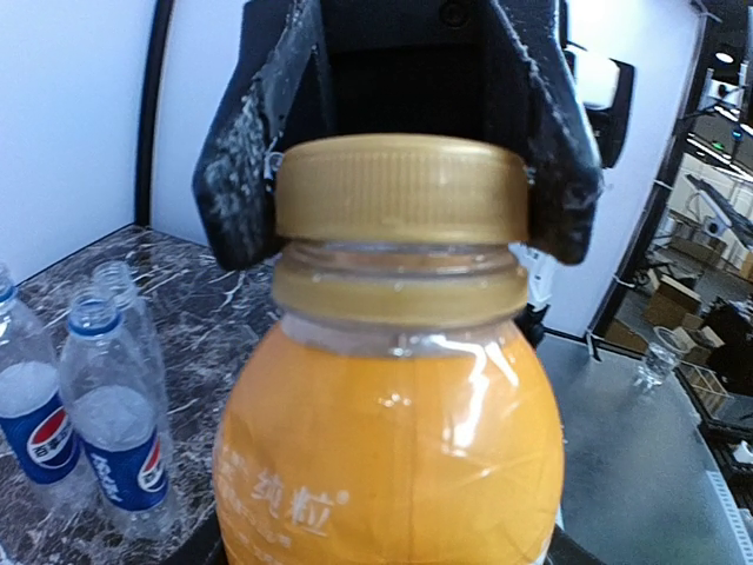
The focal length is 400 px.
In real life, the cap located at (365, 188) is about four centimetres long.
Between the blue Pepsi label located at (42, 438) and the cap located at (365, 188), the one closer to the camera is the cap.
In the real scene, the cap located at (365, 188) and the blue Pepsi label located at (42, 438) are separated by twenty-nine centimetres, point to point.
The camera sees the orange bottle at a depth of five centimetres.
